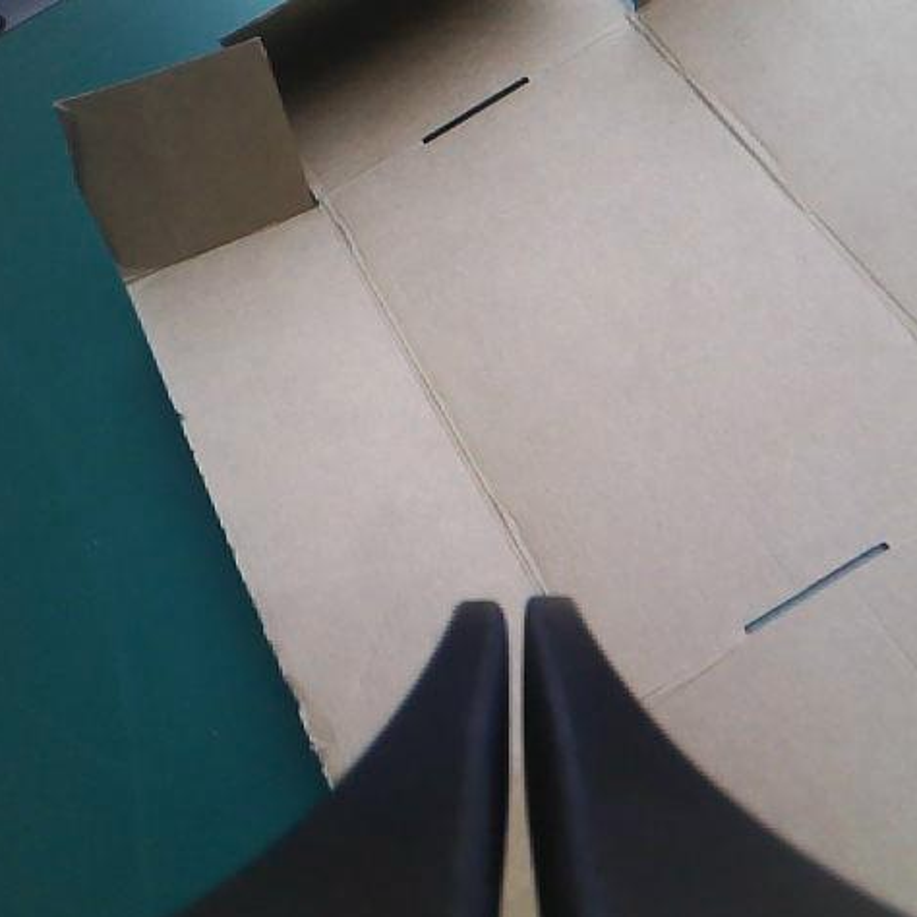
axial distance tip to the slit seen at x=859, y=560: 20.9 centimeters.
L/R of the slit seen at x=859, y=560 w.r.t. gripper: Right.
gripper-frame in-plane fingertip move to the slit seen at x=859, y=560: Right by 12.9 centimeters / down by 10.2 centimeters.
